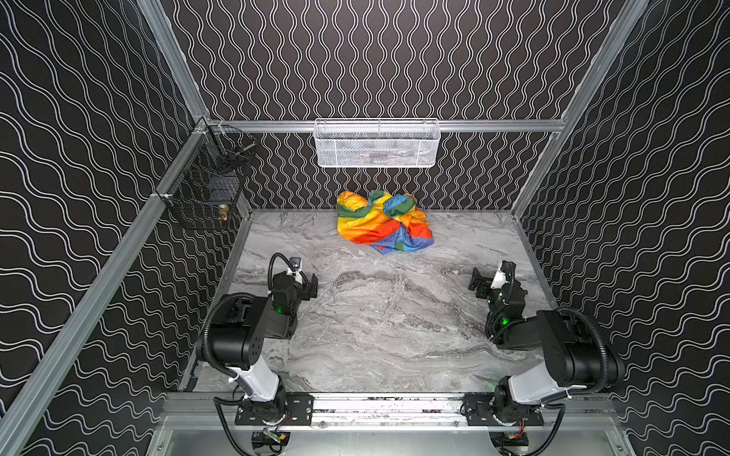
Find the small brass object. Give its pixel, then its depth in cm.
(223, 208), 82.9 cm
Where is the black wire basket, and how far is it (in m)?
(202, 195), 0.941 m
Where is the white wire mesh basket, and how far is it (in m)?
(375, 144), 0.616 m
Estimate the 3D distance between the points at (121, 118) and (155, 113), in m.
0.12
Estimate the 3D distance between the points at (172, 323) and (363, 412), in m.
0.58
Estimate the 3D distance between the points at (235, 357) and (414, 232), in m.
0.74
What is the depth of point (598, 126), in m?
0.83
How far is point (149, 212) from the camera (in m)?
0.68
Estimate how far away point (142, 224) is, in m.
0.65
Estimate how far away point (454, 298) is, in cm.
97.0
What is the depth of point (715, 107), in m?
0.53
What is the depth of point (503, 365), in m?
0.83
